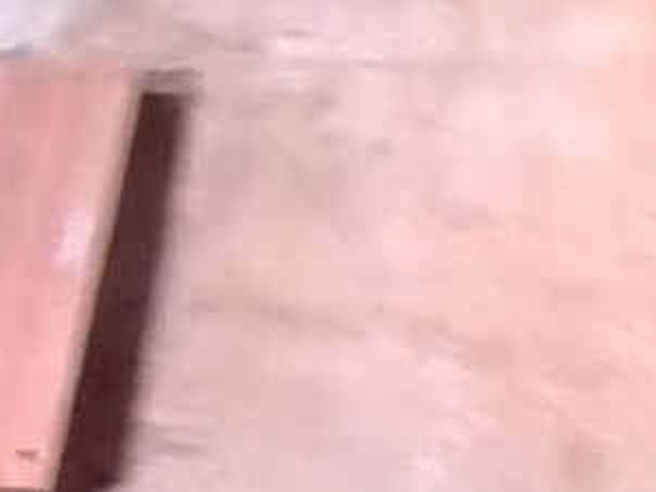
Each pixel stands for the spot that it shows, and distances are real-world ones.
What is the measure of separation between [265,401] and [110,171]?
0.18m

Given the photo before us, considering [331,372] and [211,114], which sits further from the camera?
[211,114]

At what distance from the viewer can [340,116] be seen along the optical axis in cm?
82.4

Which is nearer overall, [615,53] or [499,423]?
[499,423]

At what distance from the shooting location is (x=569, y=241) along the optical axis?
76.4cm

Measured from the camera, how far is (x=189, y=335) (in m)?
0.71

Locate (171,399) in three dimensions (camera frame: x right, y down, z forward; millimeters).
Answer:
(-89, 87, 702)

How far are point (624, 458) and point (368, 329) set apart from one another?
15.5 cm

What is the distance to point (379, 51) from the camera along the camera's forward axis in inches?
34.13

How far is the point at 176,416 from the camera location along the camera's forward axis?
0.70 meters

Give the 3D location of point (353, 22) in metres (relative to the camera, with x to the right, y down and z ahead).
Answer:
(0.018, -0.158, 0.883)

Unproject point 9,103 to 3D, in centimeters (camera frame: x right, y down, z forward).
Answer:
(-20.8, -9.3, 80.3)

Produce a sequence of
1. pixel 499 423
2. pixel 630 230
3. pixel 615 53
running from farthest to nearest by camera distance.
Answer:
pixel 615 53
pixel 630 230
pixel 499 423

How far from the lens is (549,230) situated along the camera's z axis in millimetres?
767

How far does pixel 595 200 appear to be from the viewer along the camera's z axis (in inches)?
30.92

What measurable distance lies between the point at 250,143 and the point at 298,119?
0.04m

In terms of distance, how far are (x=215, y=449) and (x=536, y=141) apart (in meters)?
0.30

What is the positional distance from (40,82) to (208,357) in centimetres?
23.8

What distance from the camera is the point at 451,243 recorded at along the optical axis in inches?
29.65

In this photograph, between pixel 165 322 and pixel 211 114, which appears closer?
pixel 165 322

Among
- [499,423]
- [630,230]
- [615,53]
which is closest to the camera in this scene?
[499,423]

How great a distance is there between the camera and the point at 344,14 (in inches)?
35.10

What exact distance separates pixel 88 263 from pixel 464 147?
25.6 cm
